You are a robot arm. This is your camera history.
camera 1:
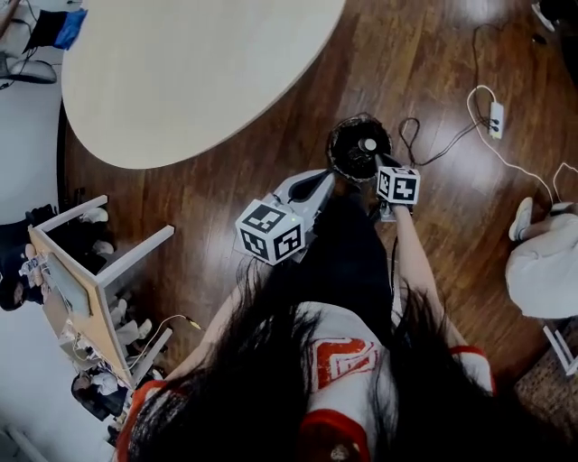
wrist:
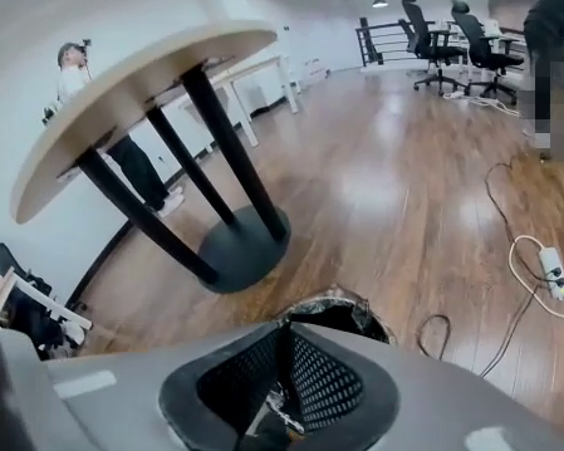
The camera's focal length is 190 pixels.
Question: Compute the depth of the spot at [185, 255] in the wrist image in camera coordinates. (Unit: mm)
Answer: around 661 millimeters

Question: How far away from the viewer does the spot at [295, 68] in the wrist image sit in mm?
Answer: around 3032 millimeters

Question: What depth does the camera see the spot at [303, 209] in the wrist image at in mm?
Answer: around 915 millimeters

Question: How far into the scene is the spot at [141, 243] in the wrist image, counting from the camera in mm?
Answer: around 1348 millimeters

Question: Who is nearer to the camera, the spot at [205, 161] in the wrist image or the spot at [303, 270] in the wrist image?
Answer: the spot at [303, 270] in the wrist image

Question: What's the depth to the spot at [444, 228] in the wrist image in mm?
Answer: around 574 millimeters

